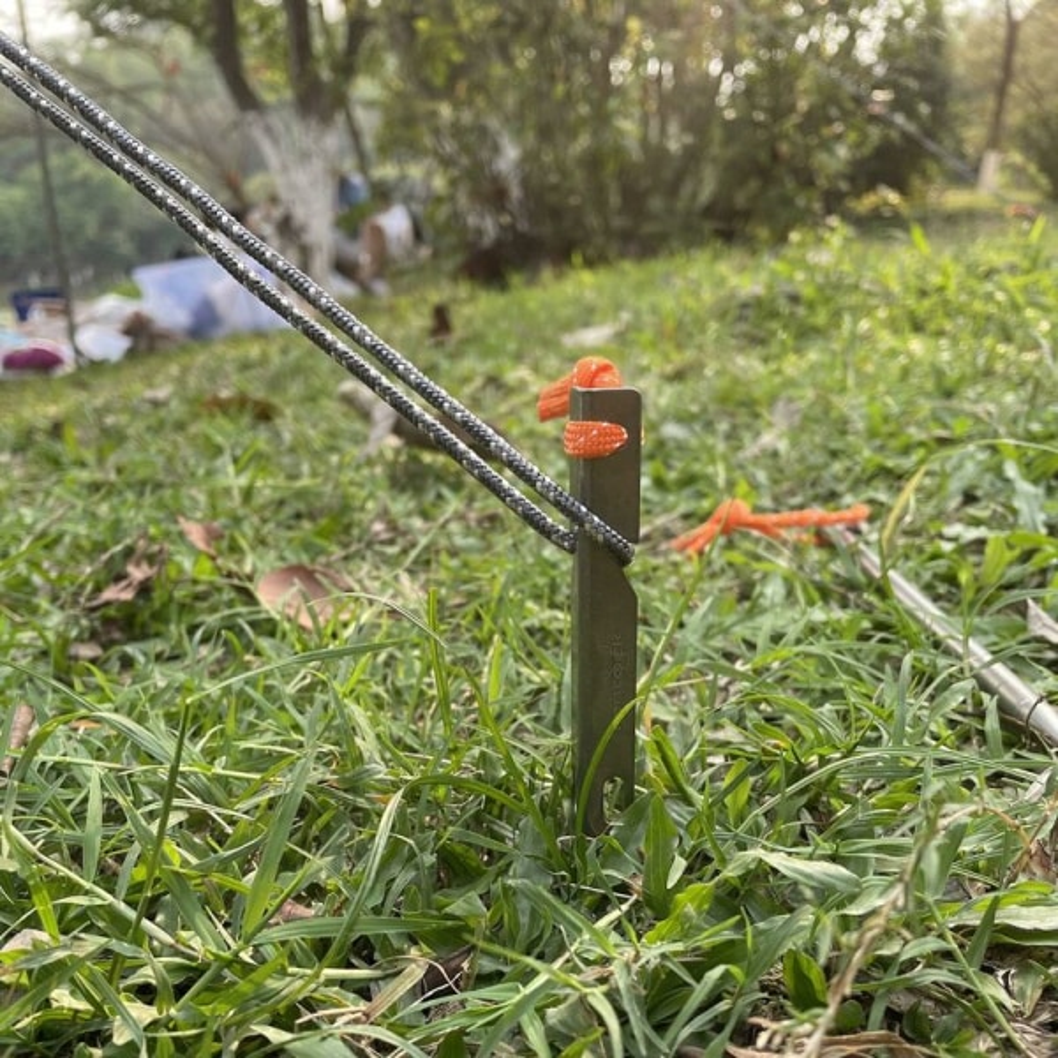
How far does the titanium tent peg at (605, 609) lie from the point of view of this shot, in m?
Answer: approx. 0.470m
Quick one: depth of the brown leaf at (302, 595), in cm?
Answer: approx. 62.3cm
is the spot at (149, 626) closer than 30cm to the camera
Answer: no
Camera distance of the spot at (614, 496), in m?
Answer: approx. 0.463m
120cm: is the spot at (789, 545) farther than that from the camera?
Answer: no
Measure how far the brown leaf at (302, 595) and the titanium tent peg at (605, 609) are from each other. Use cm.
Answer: approx. 19.4cm
